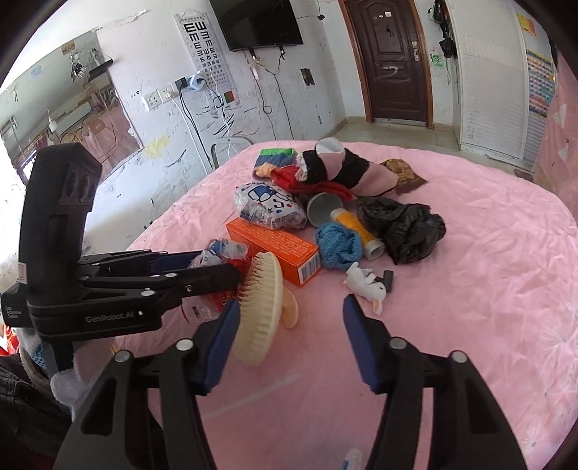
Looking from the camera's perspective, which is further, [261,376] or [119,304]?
[261,376]

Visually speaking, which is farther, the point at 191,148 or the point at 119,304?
the point at 191,148

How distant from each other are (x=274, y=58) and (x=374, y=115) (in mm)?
1642

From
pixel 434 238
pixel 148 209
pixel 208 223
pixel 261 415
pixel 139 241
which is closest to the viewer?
pixel 261 415

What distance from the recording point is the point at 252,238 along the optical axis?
0.586 feet

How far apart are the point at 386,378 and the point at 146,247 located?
0.310 metres

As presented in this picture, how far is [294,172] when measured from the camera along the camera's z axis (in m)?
0.197

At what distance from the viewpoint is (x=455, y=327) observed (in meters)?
0.105

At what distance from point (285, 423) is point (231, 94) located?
1.484 metres

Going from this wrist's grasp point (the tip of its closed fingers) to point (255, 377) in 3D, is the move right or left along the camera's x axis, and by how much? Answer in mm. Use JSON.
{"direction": "left", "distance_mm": 23}

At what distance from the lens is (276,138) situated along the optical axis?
155.4 cm

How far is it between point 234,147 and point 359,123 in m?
1.999

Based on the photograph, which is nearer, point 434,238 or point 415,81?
point 434,238

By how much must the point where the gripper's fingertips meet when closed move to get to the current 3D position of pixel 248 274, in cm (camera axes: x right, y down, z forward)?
(-2.9, -1.8, 1.8)

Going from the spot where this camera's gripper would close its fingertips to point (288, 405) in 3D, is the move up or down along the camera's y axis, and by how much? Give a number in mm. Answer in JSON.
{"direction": "down", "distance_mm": 54}

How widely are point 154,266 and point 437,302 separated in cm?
21.5

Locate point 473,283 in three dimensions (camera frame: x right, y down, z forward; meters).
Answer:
(0.133, 0.027, 0.120)

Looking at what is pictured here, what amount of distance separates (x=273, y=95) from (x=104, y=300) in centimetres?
175.5

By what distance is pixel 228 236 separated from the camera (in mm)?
224

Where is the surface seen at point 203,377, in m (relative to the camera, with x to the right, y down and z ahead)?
(-0.029, 0.044, 0.061)

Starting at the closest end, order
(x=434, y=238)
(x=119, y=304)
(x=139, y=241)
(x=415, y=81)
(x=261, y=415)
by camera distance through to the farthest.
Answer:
(x=119, y=304) → (x=261, y=415) → (x=434, y=238) → (x=139, y=241) → (x=415, y=81)

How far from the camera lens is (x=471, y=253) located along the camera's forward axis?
0.135m

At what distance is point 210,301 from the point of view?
0.147 metres

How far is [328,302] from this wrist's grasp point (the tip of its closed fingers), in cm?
3.1

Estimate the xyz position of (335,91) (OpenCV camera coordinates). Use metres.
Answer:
(0.538, -1.866, 2.161)

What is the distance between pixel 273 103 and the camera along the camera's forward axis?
1.421 metres

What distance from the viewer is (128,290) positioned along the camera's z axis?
8.7 cm
